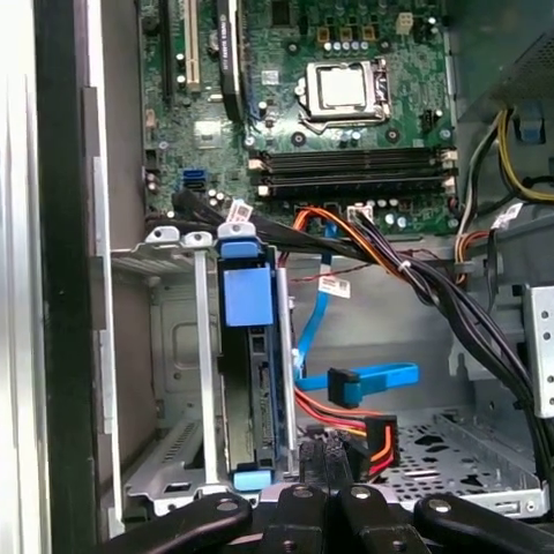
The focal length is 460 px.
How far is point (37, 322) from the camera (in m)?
0.36
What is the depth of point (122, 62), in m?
0.32
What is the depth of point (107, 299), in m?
0.20
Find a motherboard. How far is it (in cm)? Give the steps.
Location: (286, 104)
Opposite edges: (144, 118), (451, 118)
Apparent size = 451 - 144 = 307 px
Actual size ~ 24.3 cm
Depth = focal length * actual size / apparent size = 460 * 24.3 / 307 = 36.4 cm
